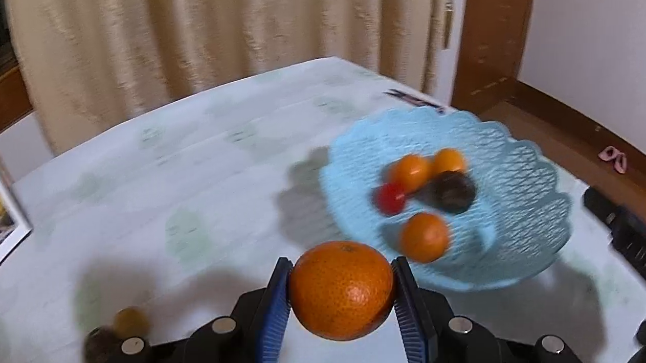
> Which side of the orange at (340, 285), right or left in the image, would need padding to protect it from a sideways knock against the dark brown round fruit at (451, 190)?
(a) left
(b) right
(b)
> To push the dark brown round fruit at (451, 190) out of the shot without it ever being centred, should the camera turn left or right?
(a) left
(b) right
(a)
